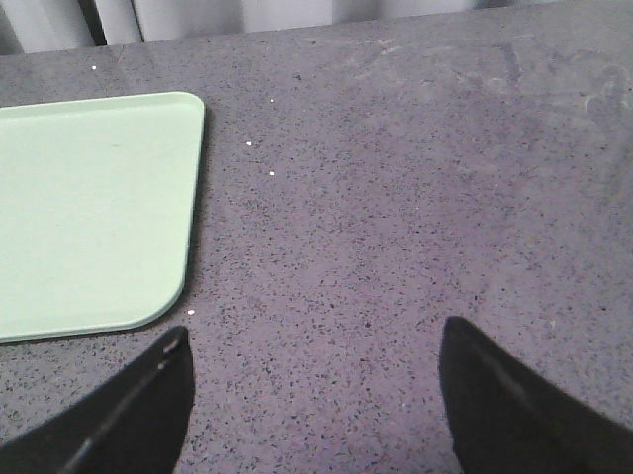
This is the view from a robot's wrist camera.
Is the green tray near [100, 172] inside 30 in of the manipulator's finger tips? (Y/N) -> Y
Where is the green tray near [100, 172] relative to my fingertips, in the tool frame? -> 7.5 in to the left, 1.4 in down, 12.3 in forward
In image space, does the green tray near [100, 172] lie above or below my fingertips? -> above
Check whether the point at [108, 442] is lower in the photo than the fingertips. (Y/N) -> Y
